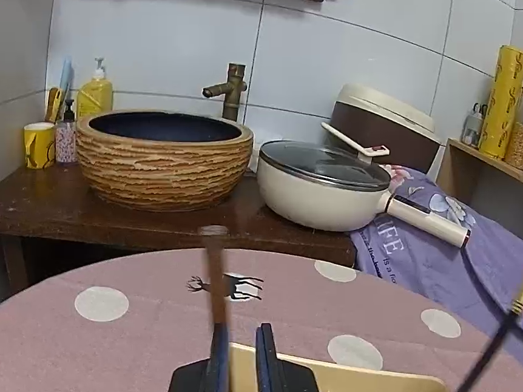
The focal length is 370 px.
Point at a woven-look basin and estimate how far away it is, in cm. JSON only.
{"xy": [150, 159], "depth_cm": 62.4}
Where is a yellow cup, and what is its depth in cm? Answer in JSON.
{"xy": [39, 135], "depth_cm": 81.3}
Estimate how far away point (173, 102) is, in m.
0.994
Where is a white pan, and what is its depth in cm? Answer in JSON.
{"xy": [318, 187], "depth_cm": 66.5}
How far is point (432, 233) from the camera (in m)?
0.663
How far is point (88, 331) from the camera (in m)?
0.402
